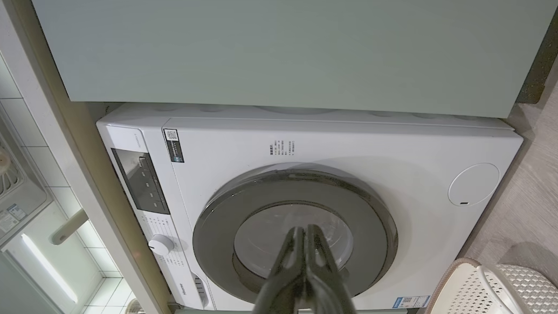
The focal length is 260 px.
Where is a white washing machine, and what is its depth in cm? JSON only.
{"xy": [237, 173], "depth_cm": 52.1}
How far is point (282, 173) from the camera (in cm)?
49.4
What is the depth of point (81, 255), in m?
1.245
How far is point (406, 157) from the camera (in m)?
0.519
